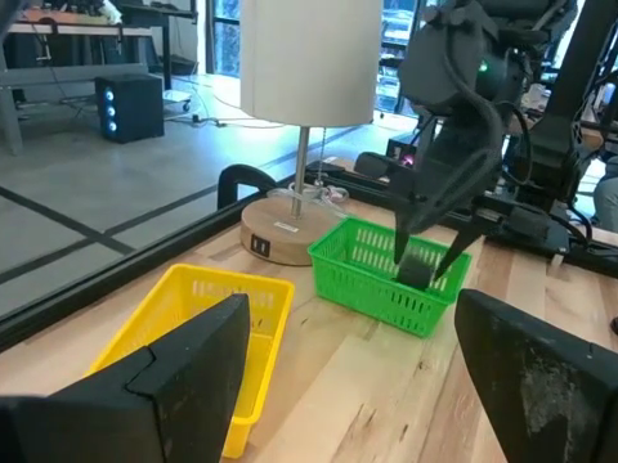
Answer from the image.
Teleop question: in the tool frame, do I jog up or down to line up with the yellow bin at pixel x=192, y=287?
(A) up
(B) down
(B) down
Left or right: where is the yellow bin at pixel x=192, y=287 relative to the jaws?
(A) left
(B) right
(A) left
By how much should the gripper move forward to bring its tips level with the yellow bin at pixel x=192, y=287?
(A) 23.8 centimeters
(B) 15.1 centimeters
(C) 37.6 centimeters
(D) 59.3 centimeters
(A) 23.8 centimeters
